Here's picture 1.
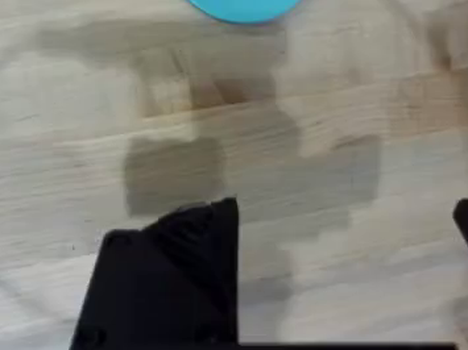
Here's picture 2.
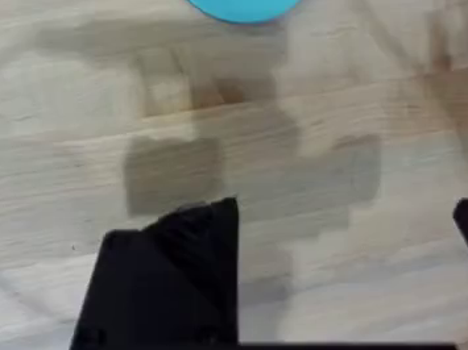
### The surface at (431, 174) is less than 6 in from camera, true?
No

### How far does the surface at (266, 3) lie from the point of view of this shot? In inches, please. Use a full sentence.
Measured from the camera, the surface at (266, 3) is 13.1 in away.

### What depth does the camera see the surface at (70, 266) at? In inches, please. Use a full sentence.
From where the picture was taken, the surface at (70, 266) is about 13.7 in away.

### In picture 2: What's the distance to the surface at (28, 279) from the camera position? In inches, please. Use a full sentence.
Along the camera's viewing axis, the surface at (28, 279) is 13.6 in out.

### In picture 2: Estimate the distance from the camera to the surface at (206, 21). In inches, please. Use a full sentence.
The camera is separated from the surface at (206, 21) by 13.2 in.

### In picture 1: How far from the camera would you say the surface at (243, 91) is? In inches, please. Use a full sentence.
From the lens, the surface at (243, 91) is about 13.7 in away.

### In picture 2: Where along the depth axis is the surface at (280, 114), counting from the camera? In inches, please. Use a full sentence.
The camera's distance to the surface at (280, 114) comes out to 14.0 in.

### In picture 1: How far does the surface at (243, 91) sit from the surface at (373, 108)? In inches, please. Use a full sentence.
Measured point to point, the surface at (373, 108) and the surface at (243, 91) are 4.0 in apart.

